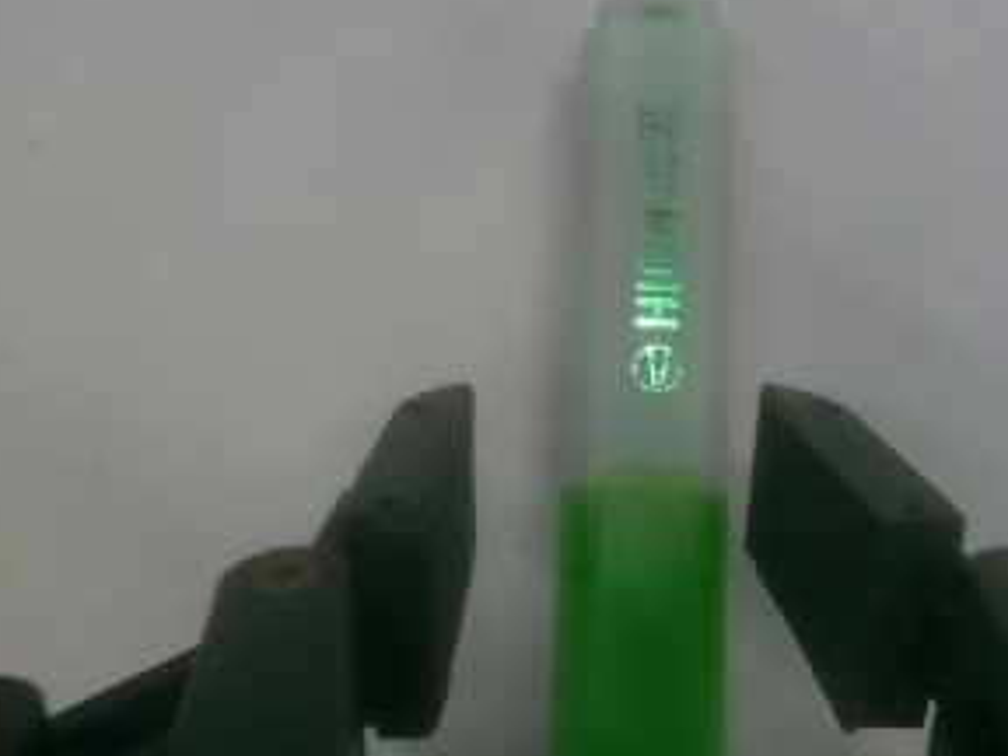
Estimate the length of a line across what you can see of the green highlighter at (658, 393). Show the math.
True span ≈ 2.2 cm
Endpoints: (574, 392), (721, 395)
Span in the image = √((721 - 574)² + (395 - 392)²) = 147 px
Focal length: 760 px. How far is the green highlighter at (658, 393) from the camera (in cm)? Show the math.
Depth = focal length × true span / span in the image = 760 × 2.2 / 147 = 11.4 cm
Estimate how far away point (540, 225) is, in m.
0.13
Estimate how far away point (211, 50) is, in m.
0.14
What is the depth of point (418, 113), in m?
0.14
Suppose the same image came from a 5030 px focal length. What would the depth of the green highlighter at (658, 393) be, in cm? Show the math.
Depth = focal length × true span / span in the image = 5030 × 2.2 / 147 = 75.3 cm
